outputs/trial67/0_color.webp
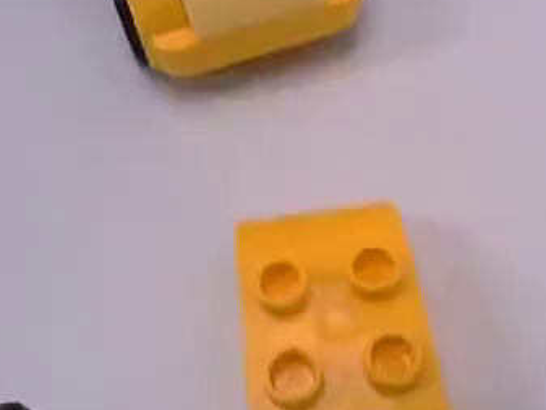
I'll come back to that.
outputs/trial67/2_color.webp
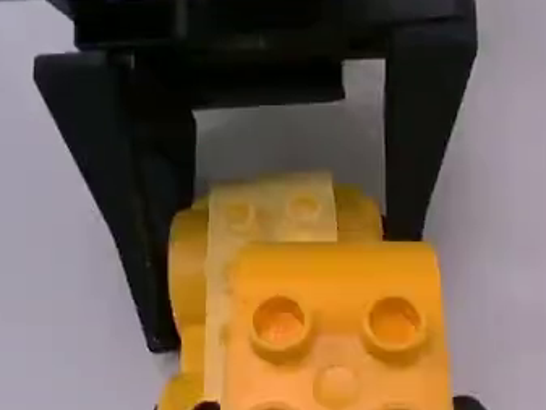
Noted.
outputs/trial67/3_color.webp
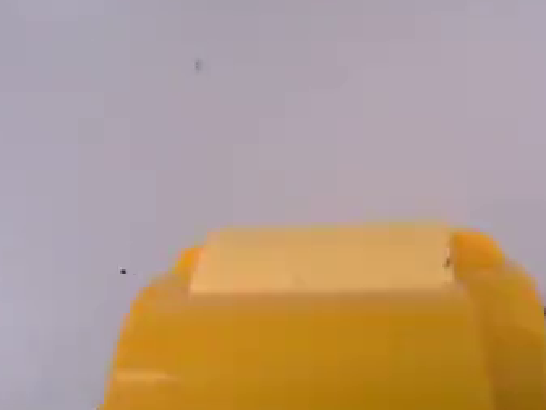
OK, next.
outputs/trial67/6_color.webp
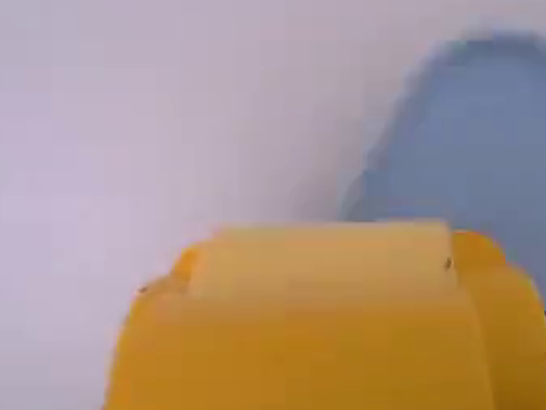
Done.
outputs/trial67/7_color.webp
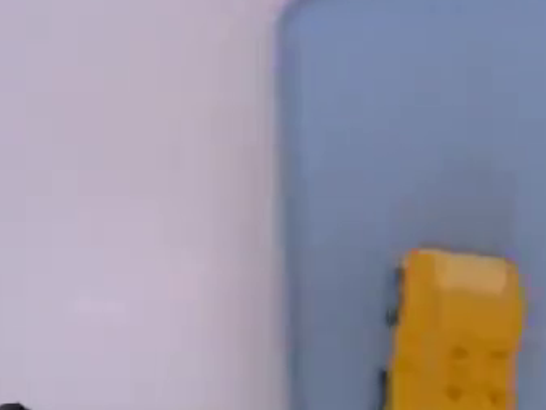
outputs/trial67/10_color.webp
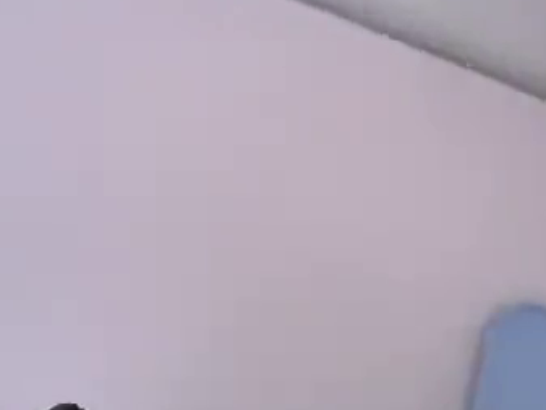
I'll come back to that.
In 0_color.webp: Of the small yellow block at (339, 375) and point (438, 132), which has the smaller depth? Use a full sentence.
The nearer to the camera, of the small yellow block at (339, 375) and point (438, 132), is the small yellow block at (339, 375).

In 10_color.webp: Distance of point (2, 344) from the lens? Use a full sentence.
Point (2, 344) sits 364 millimetres from the camera.

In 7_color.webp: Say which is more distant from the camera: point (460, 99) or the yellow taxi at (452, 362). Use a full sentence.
Between point (460, 99) and the yellow taxi at (452, 362), the one lying at greater depth is point (460, 99).

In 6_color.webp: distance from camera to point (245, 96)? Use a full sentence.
Point (245, 96) has a depth from the camera of 197 millimetres.

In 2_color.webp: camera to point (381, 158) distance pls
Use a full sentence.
The camera is separated from point (381, 158) by 219 millimetres.

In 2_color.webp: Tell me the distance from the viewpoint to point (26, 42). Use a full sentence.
Along the camera's viewing axis, point (26, 42) is 270 millimetres out.

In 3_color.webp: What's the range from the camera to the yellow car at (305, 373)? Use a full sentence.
Seen from the camera, the yellow car at (305, 373) lies at a depth of 64 millimetres.

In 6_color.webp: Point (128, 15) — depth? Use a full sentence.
Point (128, 15) has a depth from the camera of 199 millimetres.

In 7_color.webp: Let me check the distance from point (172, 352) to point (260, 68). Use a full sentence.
The Euclidean distance from point (172, 352) to point (260, 68) measures 148 millimetres.

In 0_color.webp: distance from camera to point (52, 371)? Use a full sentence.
The estimated depth of point (52, 371) from the camera is 132 millimetres.

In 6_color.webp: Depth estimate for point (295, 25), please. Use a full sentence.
The camera sees point (295, 25) at a depth of 198 millimetres.

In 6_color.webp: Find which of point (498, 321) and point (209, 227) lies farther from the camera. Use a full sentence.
Depth comparison of point (498, 321) and point (209, 227): the farther is point (209, 227).

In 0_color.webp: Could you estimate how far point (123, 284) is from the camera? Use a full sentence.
The camera is separated from point (123, 284) by 141 millimetres.

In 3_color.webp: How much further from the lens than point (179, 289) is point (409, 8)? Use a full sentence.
The camera's distance to point (409, 8) is greater than its distance to point (179, 289) by 62 millimetres.

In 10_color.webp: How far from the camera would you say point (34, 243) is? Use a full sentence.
From the lens, point (34, 243) is about 385 millimetres away.

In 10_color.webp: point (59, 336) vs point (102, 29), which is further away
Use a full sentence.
Of point (59, 336) and point (102, 29), the one farther from the camera is point (102, 29).

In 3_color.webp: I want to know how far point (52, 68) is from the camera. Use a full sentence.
The camera sees point (52, 68) at a depth of 152 millimetres.

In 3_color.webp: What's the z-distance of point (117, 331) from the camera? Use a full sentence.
The photo places point (117, 331) at a depth of 121 millimetres.

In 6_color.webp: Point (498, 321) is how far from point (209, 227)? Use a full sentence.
The estimated distance from point (498, 321) to point (209, 227) is 135 millimetres.

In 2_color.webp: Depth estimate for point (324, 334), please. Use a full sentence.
The camera's distance to point (324, 334) comes out to 90 millimetres.

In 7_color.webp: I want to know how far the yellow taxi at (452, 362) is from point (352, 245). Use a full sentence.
In the real scene, the yellow taxi at (452, 362) and point (352, 245) are separated by 83 millimetres, point to point.

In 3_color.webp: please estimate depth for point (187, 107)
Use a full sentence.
The photo places point (187, 107) at a depth of 140 millimetres.

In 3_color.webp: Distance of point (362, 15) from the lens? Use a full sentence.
In camera coordinates, point (362, 15) has a depth of 143 millimetres.

